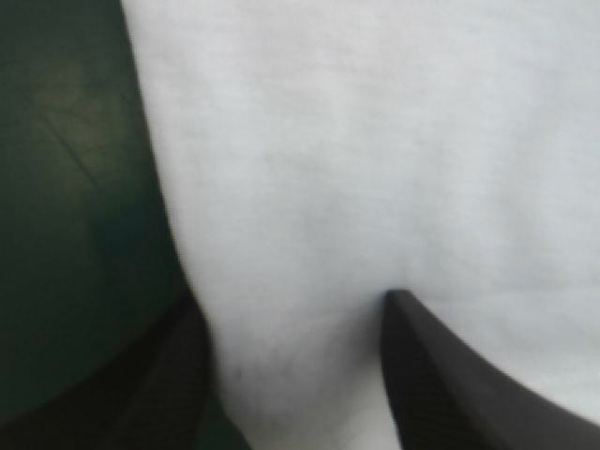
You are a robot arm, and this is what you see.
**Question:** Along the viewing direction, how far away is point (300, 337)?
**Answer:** 11.7 cm

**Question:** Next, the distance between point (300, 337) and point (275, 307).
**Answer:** 1.1 cm

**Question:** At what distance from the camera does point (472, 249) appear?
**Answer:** 11.5 cm

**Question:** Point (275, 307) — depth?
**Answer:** 11.3 cm

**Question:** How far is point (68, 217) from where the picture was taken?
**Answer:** 10.0 cm

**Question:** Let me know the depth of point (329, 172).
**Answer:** 10.5 cm

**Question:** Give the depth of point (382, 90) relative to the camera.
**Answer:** 10.1 cm

